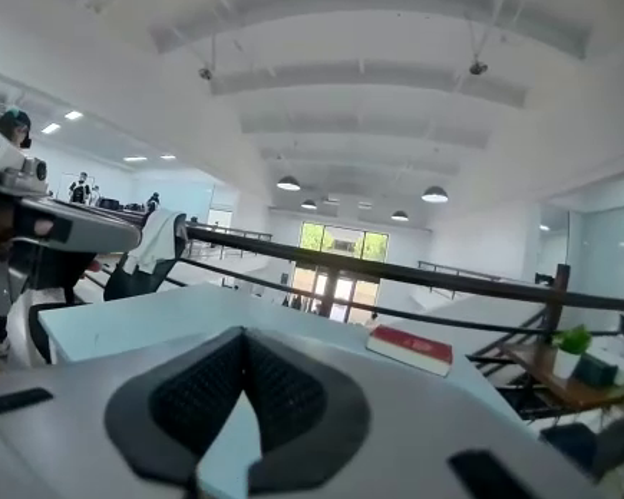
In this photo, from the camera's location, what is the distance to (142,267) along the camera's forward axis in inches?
36.99

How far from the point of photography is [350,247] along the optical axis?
6.56 meters

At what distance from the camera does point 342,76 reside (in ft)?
10.26

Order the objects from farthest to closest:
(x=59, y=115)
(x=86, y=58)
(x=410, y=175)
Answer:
(x=410, y=175) > (x=59, y=115) > (x=86, y=58)

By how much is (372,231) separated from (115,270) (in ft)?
21.16

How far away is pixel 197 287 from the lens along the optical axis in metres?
0.96

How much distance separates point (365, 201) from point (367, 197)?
18.7 cm

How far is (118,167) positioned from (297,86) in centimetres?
486.9

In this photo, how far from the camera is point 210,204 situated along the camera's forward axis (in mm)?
4912

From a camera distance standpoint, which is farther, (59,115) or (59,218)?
(59,115)

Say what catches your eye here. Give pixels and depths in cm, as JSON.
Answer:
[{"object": "red book", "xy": [410, 350], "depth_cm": 69.7}]

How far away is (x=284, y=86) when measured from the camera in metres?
3.25

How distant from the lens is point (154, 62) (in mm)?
1953

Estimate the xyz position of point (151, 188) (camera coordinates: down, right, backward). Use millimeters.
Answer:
(-1550, -4100, -4428)

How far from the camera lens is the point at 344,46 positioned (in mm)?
2531

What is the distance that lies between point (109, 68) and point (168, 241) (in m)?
2.86

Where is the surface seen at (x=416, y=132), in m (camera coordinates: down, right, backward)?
(-2.545, 2.513, -4.543)

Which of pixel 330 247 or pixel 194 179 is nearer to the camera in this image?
pixel 194 179
